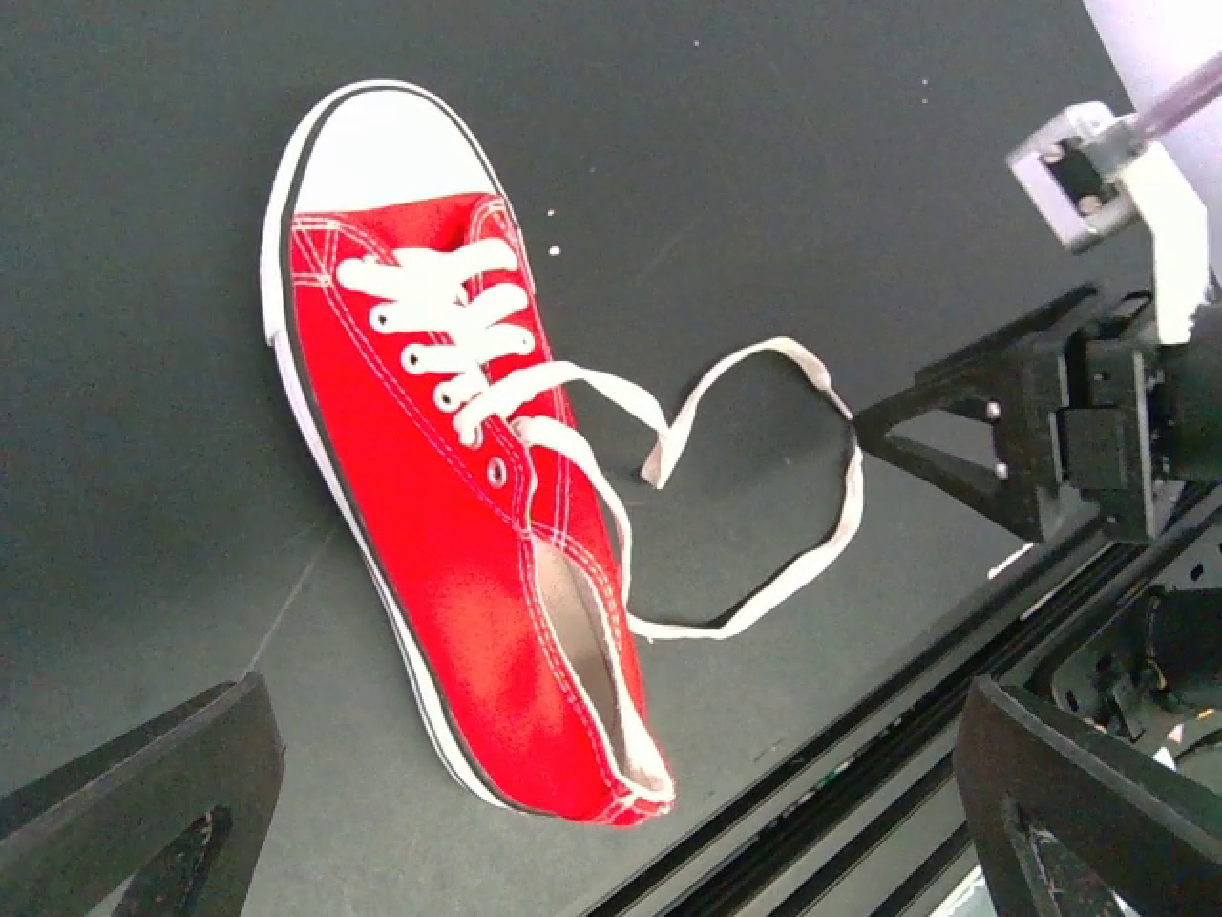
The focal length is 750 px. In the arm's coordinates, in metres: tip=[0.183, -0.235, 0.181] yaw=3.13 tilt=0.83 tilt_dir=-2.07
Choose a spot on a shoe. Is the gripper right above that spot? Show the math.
Shoe: pixel (422, 377)
Spot straight below the gripper: (382, 685)
Offset right in the image ≈ -0.001 m
Offset up in the image ≈ 0.095 m
Image right, in the arm's axes = (cos(yaw), sin(yaw)) = (cos(3.13), sin(3.13)) = (-1.000, 0.012)
Image up, in the arm's axes = (-sin(yaw), cos(yaw)) = (-0.012, -1.000)
Move = offset right × image right + offset up × image up = -0.001 × (-1.000, 0.012) + 0.095 × (-0.012, -1.000) = (0.000, -0.095) m
New position = tip + move = (0.183, -0.235) + (0.000, -0.095) = (0.183, -0.330) m
Length of the move = √(0.000² + (-0.095)²) = 0.095 m
Lined up (within 0.02 m)? 0.095 ≥ 0.02, so no
